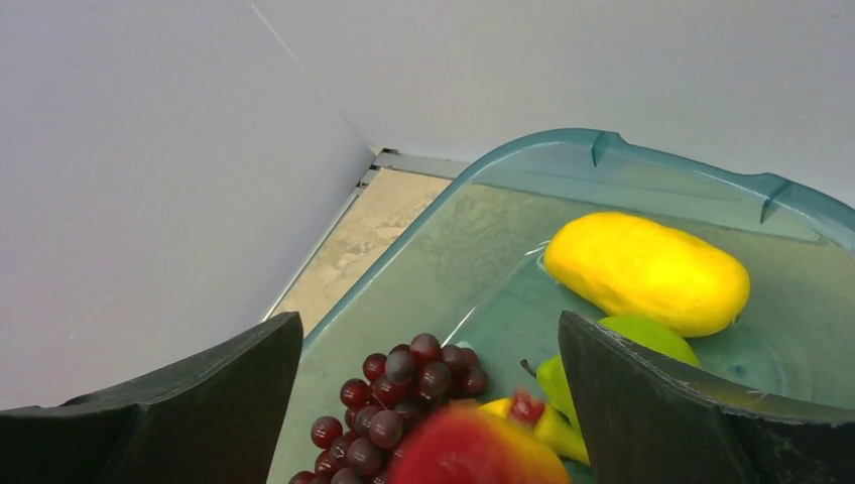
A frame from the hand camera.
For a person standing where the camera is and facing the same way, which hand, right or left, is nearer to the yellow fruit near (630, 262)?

right

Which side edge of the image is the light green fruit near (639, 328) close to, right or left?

right

